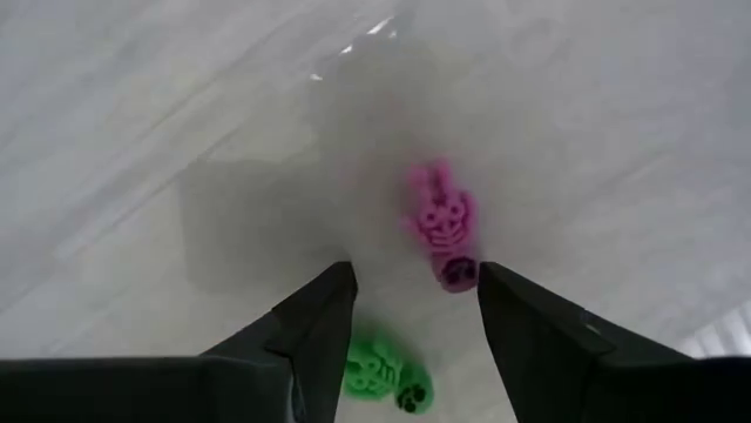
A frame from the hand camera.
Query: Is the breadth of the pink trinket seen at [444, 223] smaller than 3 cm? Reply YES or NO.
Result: YES
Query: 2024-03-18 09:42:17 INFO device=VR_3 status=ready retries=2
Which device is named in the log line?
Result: VR_3
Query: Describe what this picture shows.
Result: Two black gripper fingers reach over a pale, shiny surface where a small pink trinket and a small green trinket, each with a face-like design, are lying.
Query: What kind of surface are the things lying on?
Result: They are on a pale, greyish-white surface that looks smooth and slightly shiny.
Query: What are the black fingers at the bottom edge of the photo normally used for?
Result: They are used to grip and pick up objects.
